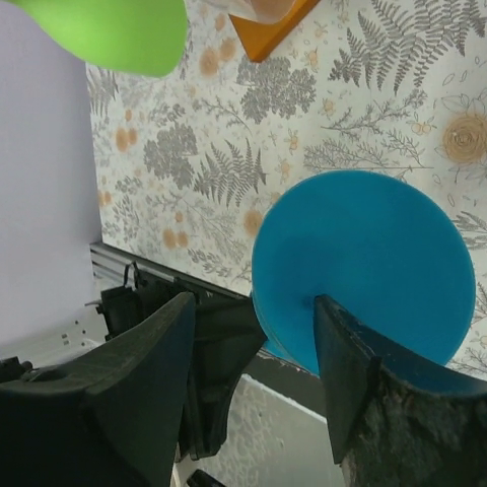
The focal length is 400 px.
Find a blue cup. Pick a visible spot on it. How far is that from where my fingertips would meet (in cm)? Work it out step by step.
Where the fingertips would meet: at (253, 297), depth ≈ 14.9 cm
Blue cup: at (358, 237), depth ≈ 15.9 cm
Forward = object depth − fingertip depth = 15.9 − 14.9 = 1.0 cm
Right of the fingertips ≈ 4.2 cm
Down from the fingertips ≈ -2.3 cm
Straight-line distance = √(forward² + right² + down²) = √(1.0² + 4.2² + (-2.3)²) = 4.9 cm
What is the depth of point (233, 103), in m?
0.547
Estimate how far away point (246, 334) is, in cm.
29.2
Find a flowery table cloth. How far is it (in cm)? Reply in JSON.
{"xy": [446, 96], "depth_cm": 36.7}
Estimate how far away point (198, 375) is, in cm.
28.6
